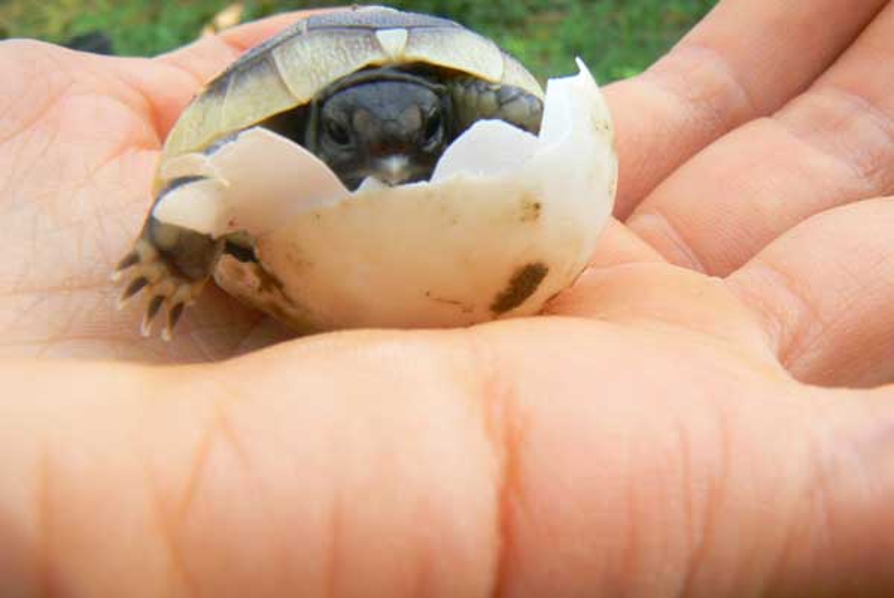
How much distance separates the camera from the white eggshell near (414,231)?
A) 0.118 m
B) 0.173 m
A) 0.118 m
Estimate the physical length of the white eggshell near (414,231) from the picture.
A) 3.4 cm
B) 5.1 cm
A) 3.4 cm
